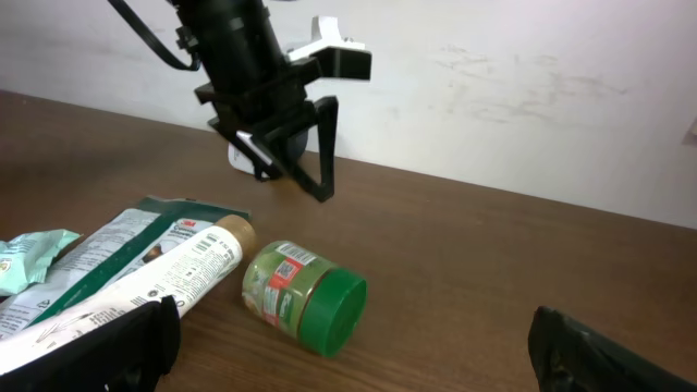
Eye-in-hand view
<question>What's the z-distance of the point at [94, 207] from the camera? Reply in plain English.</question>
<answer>It's about 17.0 inches away.</answer>
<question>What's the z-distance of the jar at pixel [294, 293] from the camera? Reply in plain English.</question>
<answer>It's about 10.3 inches away.</answer>
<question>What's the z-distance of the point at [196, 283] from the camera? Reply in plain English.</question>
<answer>It's about 11.6 inches away.</answer>
